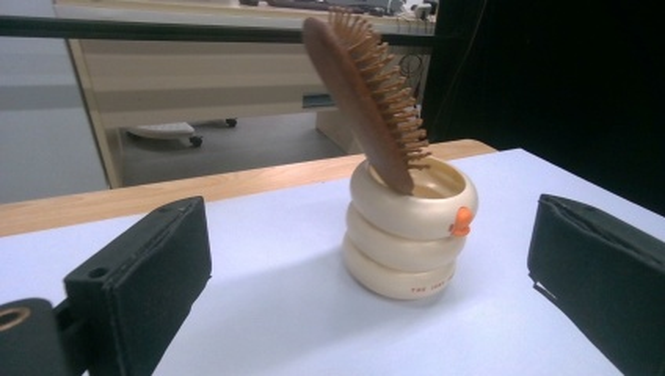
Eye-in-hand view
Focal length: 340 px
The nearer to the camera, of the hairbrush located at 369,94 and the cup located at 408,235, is the hairbrush.
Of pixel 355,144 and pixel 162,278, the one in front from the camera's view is pixel 162,278.
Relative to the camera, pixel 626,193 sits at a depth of 110 cm.
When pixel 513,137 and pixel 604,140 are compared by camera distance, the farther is pixel 513,137.
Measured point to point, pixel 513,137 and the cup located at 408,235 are 142 cm apart.
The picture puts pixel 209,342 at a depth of 23 cm.
